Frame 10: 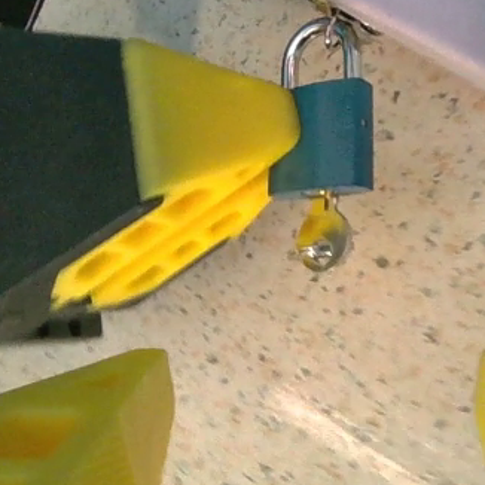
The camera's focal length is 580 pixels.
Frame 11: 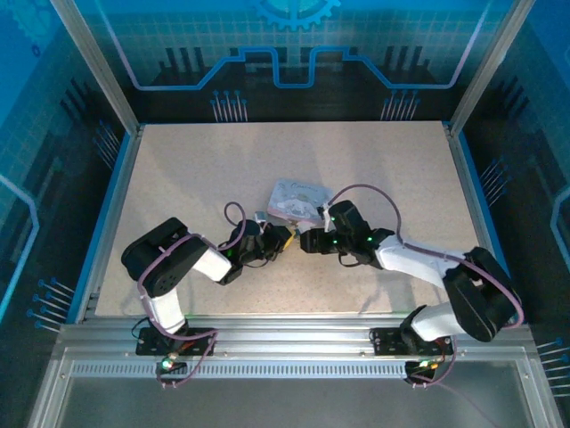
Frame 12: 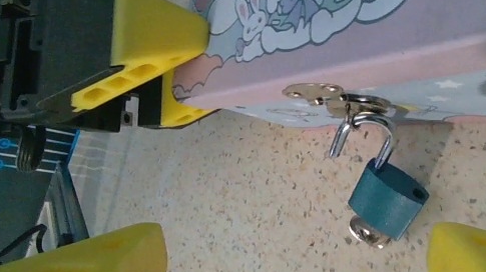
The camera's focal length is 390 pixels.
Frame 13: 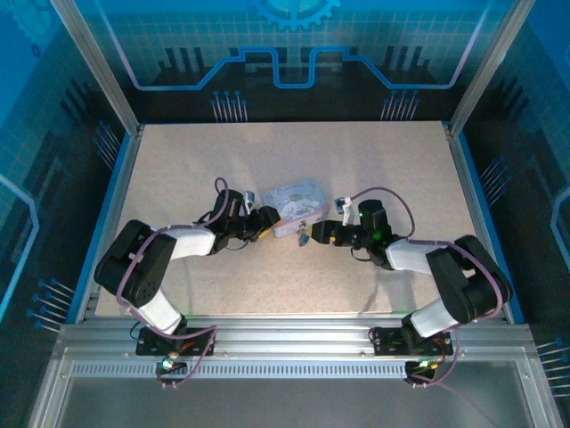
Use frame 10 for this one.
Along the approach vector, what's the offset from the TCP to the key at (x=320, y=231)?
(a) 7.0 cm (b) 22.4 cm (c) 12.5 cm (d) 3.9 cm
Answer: d
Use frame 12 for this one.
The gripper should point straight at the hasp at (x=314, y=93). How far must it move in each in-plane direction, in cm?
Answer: right by 0.6 cm, up by 1.9 cm
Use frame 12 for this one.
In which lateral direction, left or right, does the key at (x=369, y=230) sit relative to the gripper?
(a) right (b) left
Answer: a
